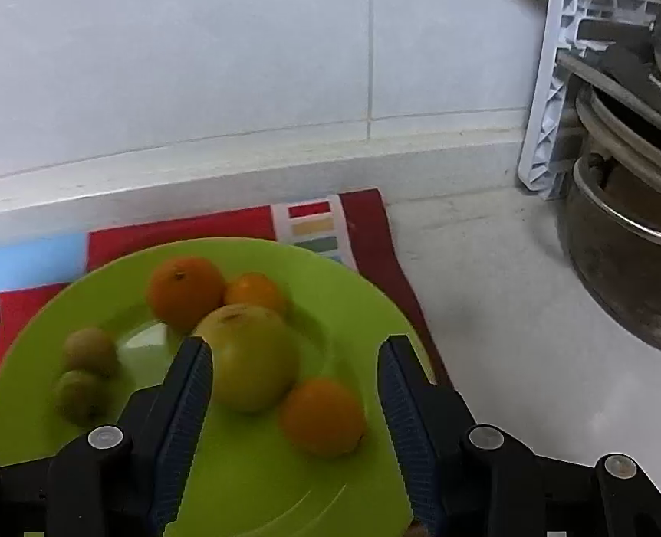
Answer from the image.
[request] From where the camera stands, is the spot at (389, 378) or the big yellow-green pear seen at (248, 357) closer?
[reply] spot at (389, 378)
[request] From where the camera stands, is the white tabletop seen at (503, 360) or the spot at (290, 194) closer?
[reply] white tabletop seen at (503, 360)
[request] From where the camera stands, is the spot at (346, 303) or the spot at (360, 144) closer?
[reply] spot at (346, 303)
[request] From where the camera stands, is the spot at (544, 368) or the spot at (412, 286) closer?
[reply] spot at (544, 368)
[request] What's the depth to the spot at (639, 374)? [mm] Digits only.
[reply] 229
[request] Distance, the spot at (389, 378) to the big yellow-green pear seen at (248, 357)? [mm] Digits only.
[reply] 91
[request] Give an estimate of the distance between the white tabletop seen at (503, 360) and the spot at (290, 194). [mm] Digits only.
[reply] 174
